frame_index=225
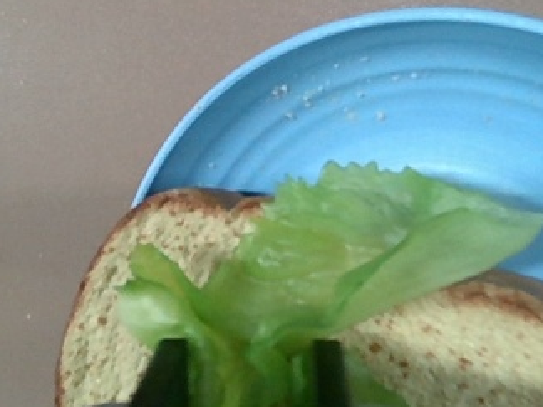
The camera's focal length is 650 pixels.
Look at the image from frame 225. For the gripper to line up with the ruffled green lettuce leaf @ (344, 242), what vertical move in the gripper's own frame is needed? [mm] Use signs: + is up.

38

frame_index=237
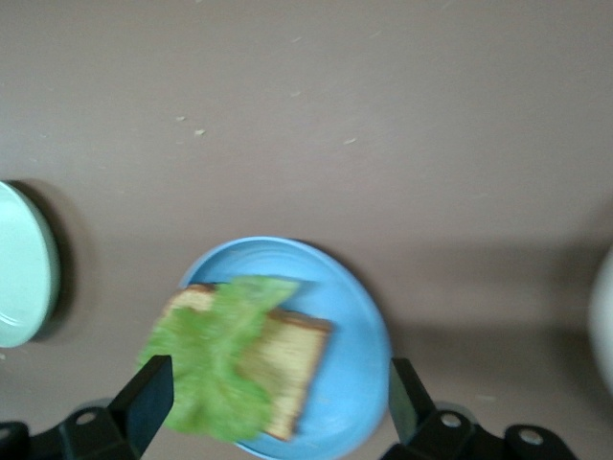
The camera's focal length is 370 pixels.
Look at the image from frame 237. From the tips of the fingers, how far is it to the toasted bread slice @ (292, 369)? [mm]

135

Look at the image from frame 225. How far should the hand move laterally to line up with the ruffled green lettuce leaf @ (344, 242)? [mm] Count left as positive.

-22

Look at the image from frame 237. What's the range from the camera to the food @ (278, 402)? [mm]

293

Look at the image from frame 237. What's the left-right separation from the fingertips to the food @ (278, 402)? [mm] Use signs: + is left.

12

